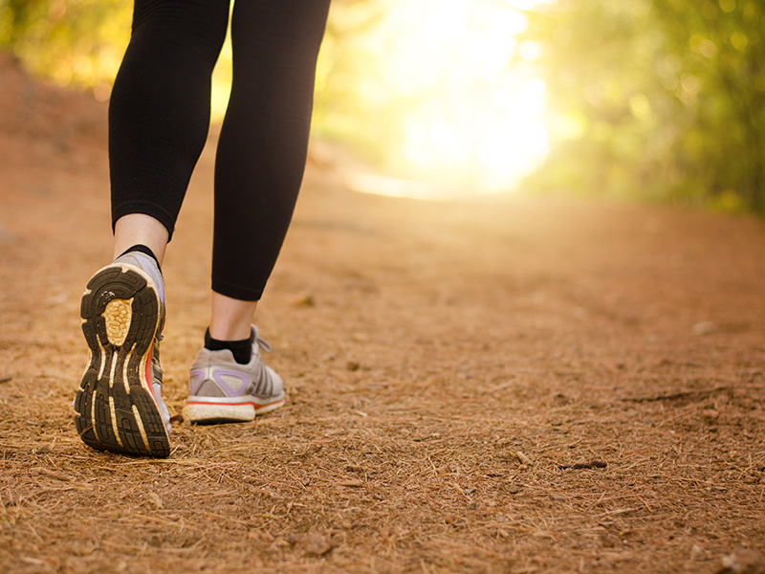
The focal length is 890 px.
**Question:** camera to the walking shoe seen at 123,361 distance pls
Use m.
**Answer:** 1.05 m

